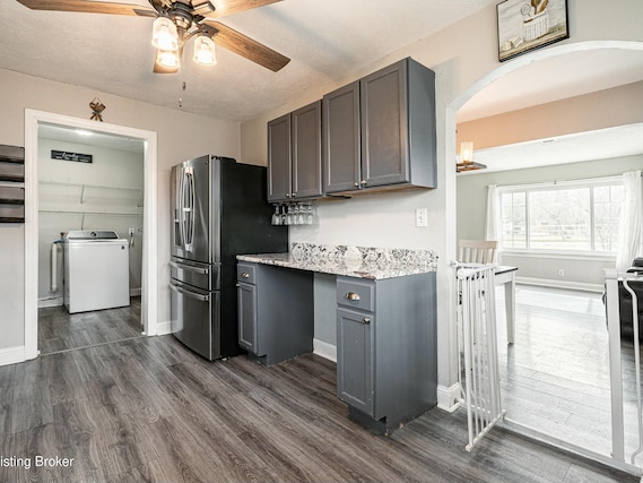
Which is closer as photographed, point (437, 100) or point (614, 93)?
point (437, 100)

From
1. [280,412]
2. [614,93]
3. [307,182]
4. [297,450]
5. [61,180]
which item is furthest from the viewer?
[61,180]

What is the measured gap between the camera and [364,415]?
6.62 ft

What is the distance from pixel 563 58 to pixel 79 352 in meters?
5.14

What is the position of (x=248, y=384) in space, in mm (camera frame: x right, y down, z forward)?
(-564, 1087, 2558)

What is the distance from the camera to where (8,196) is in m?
2.78

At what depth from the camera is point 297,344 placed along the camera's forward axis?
315 centimetres

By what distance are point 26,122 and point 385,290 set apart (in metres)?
3.38

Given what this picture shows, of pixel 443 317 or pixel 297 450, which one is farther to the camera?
pixel 443 317

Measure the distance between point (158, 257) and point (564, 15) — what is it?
382 centimetres

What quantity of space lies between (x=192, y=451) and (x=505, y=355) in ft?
9.11

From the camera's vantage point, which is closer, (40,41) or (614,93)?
(40,41)

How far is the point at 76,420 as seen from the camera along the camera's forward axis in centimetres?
201

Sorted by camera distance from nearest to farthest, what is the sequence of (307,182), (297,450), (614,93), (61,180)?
(297,450), (307,182), (614,93), (61,180)

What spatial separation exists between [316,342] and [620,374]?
218 cm

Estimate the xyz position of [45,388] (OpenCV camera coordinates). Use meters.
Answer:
(-2.03, 1.08, 2.41)

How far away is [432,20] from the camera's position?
2.21m

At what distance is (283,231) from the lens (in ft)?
11.4

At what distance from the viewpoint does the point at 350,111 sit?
93.5 inches

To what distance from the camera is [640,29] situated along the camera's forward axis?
1.58m

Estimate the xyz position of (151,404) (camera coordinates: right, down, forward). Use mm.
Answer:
(-1139, 1092, 2224)

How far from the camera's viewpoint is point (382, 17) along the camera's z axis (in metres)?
2.18

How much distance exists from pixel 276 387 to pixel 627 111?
14.8ft
